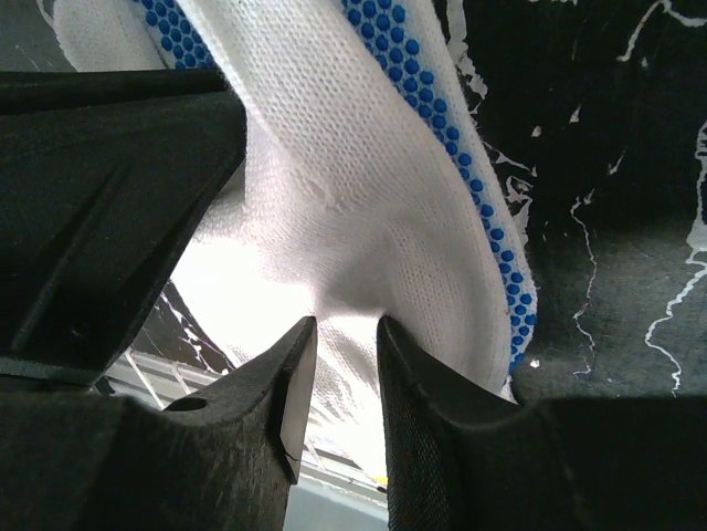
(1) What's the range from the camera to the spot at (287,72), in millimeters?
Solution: Roughly 99 mm.
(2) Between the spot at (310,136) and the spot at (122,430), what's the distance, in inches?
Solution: Around 3 in, point to point.
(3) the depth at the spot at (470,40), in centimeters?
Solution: About 9 cm.
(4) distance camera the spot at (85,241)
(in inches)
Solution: It's about 4 in away.
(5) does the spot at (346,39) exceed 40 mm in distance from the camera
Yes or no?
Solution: yes
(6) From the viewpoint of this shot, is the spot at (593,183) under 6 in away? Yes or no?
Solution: yes
